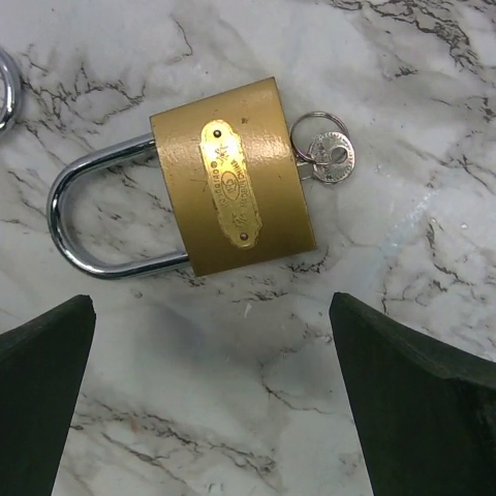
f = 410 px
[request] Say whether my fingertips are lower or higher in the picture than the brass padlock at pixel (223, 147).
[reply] lower
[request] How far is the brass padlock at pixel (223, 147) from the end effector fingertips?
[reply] around 2.3 in
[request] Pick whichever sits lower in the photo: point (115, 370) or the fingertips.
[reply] point (115, 370)
